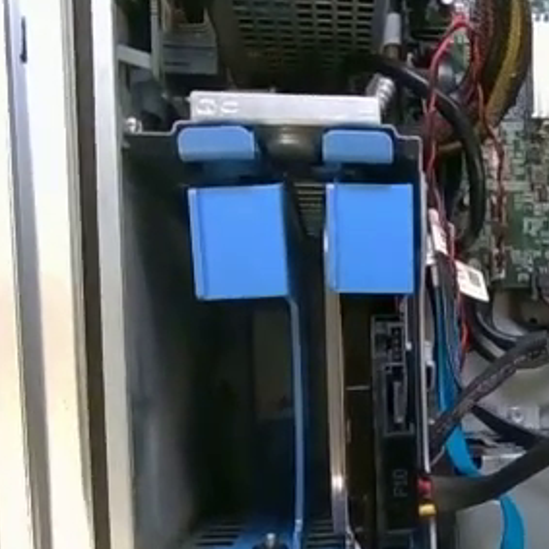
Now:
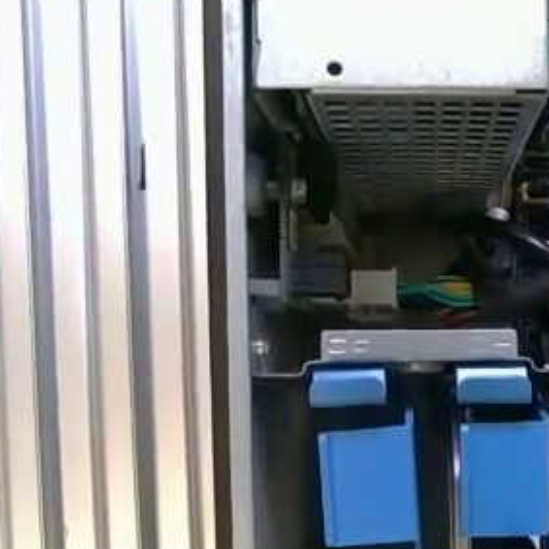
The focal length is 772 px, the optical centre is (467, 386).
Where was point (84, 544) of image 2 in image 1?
out of view
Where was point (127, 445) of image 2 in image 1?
[11, 314]
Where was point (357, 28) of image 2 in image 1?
out of view
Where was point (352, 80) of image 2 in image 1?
out of view
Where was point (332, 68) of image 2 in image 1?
out of view
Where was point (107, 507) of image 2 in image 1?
out of view
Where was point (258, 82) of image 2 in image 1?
out of view
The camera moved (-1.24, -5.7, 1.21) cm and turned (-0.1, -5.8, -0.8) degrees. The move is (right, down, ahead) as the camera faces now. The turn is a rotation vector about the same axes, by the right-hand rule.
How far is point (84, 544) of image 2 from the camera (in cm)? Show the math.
In image 1: out of view, so can't triangulate
Depth: about 31.8 cm
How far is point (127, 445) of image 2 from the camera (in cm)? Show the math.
In image 1: (11, 314)
Lens distortion: too large to triangulate
Depth: about 31.9 cm
